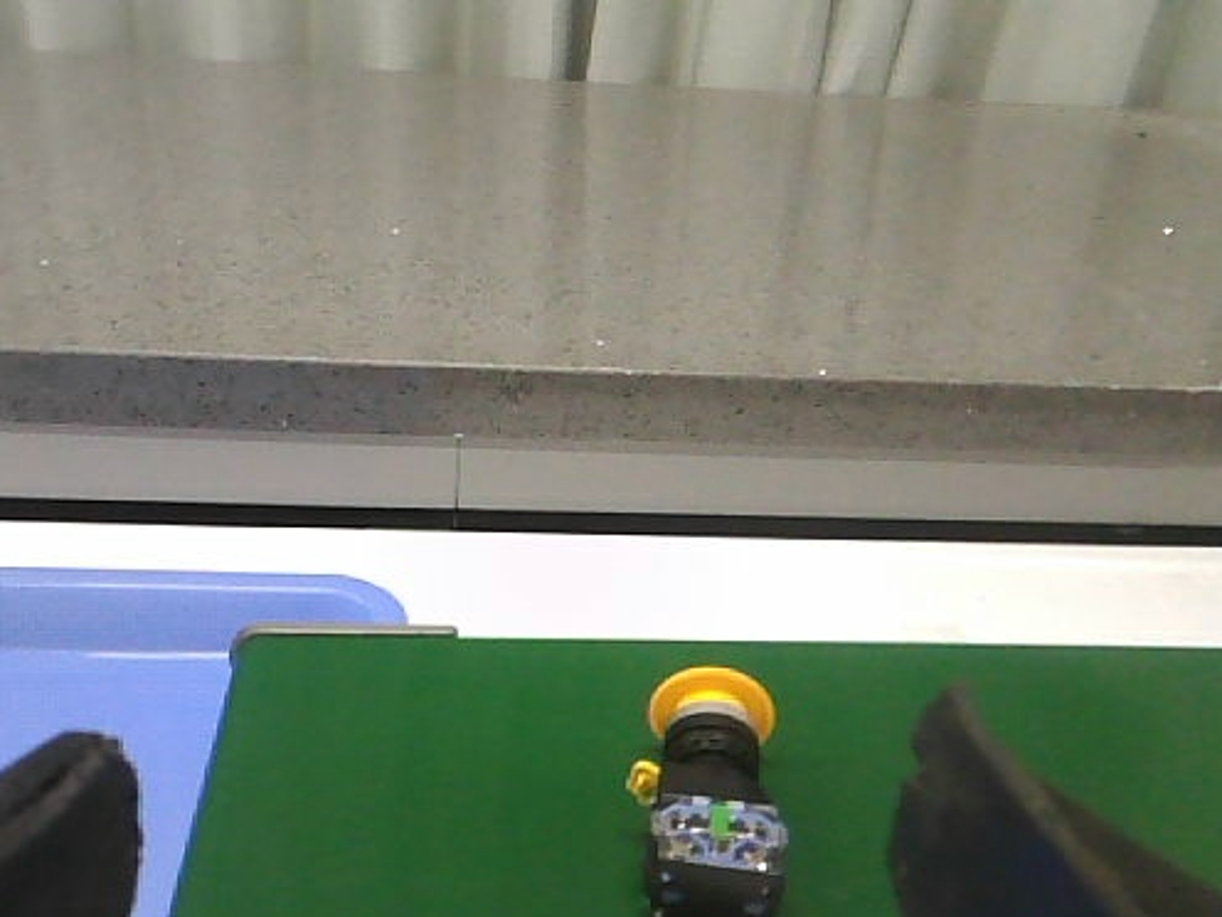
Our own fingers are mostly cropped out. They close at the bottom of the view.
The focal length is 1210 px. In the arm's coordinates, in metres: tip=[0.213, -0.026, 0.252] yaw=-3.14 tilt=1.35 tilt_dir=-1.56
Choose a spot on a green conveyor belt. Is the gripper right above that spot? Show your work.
Green conveyor belt: at (420, 814)
Going straight down, the gripper lands: below the image
Error right in the image ≈ -0.032 m
Error up in the image ≈ 0.181 m
Image right, in the arm's axes = (cos(yaw), sin(yaw)) = (cos(-3.14), sin(-3.14)) = (-1.000, -0.002)
Image up, in the arm's axes = (-sin(yaw), cos(yaw)) = (0.002, -1.000)
Move = error right · image right + error up · image up = -0.032 · (-1.000, -0.002) + 0.181 · (0.002, -1.000) = (0.032, -0.181) m
Goal = tip + move = (0.213, -0.026) + (0.032, -0.181) = (0.245, -0.207) m
Distance to move = √(0.032² + (-0.181)²) = 0.184 m
Lined up (within 0.02 m)? 0.184 ≥ 0.02, so no
